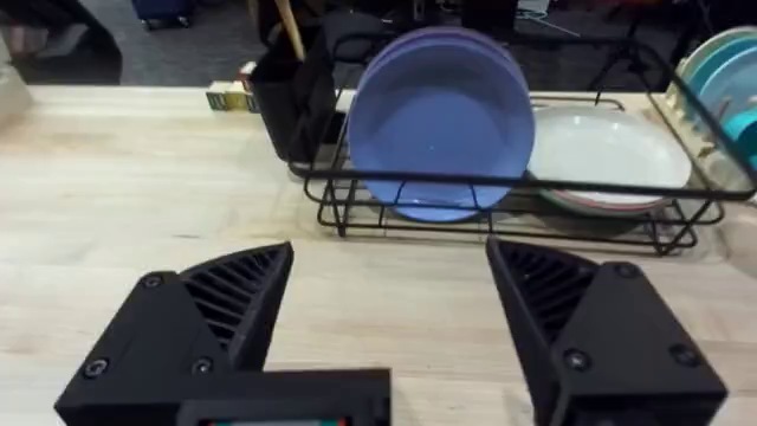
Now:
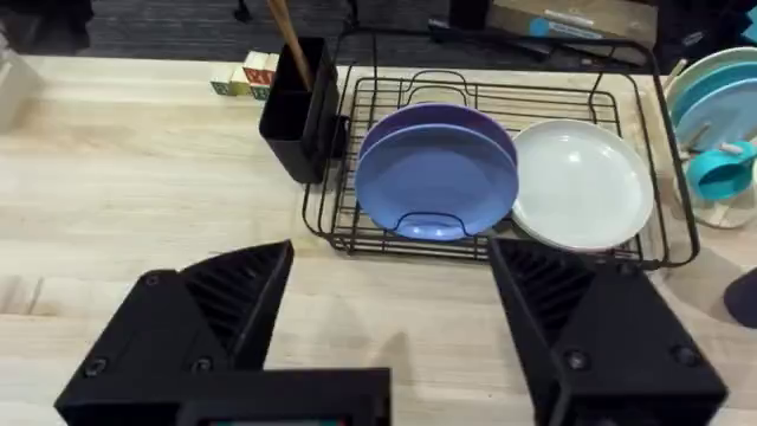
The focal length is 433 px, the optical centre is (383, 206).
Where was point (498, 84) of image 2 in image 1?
hidden
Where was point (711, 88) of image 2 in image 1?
[721, 61]
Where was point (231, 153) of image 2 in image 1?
[216, 152]
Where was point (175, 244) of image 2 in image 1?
[135, 229]
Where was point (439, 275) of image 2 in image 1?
[450, 255]
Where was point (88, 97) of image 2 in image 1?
[77, 113]
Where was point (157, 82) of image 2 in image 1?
[152, 101]
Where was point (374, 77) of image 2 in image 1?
hidden
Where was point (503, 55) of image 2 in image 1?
hidden
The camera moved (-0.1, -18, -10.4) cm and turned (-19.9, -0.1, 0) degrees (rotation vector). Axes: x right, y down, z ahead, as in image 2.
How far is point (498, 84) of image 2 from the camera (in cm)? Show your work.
In image 1: hidden, so can't triangulate
Estimated depth ≈ 64.1 cm
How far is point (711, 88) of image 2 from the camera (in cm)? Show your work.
In image 1: (721, 61)
Lens distortion: small
Without the rotation = (721, 61) rotated by (19.9, 0.1, 0) degrees = (794, -138)
Parallax in y = -138 − 88 = -226 px
Pixels from centre = -138 − 206 = -344 px
Depth = (focal length × move down − pixels from centre × move ahead) / parallax = (433 × (-18) − (-344) × (-10.4)) / (-226) = (-7794 − 3577.6) / (-226) = -11371.6 / (-226) = 50.3 cm
